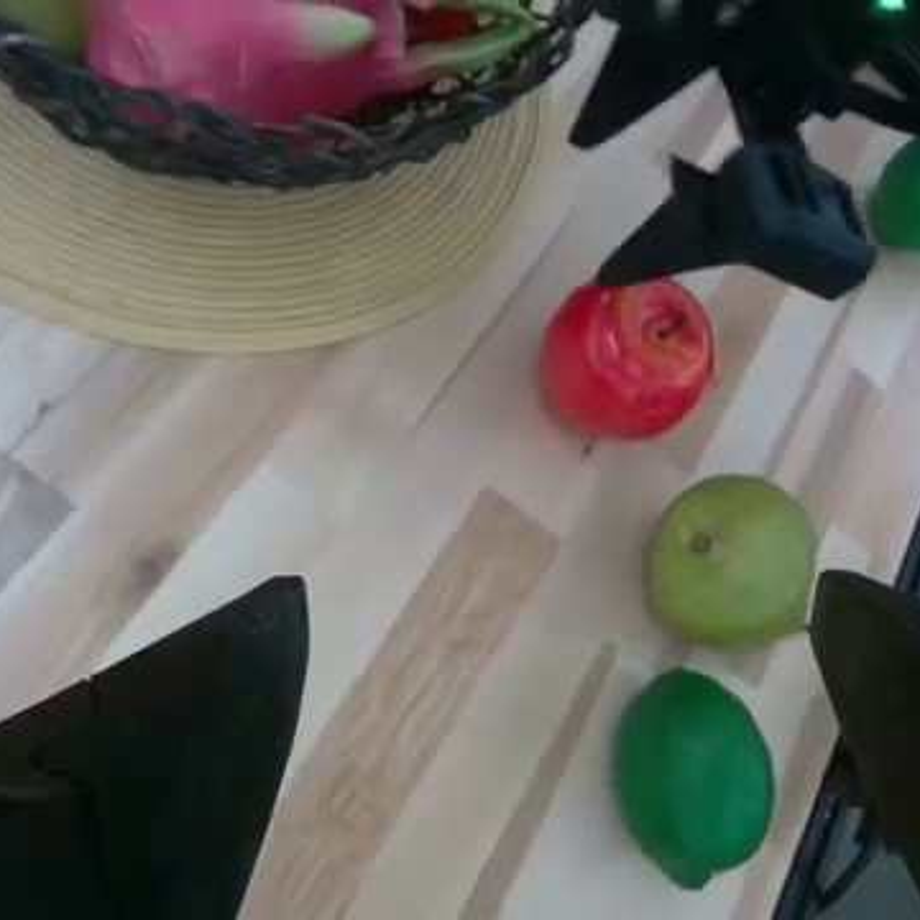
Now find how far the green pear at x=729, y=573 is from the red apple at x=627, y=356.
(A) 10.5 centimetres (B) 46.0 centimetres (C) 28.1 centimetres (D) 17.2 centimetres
A
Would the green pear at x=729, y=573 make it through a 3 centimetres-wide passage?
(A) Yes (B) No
B
